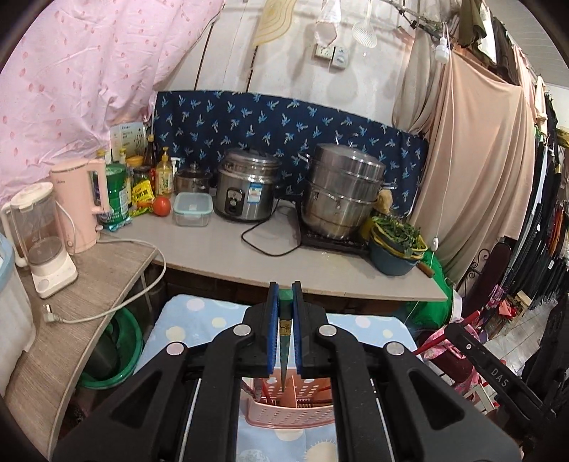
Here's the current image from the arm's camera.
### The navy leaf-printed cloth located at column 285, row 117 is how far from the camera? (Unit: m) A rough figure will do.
0.91 meters

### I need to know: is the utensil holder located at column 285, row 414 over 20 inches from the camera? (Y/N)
N

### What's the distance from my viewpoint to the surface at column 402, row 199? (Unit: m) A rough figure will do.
0.99 meters

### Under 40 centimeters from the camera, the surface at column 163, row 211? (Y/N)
N

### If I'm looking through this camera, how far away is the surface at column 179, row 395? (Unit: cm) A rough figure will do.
5 centimeters

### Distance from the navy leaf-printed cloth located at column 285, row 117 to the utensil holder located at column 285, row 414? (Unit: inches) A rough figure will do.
41 inches

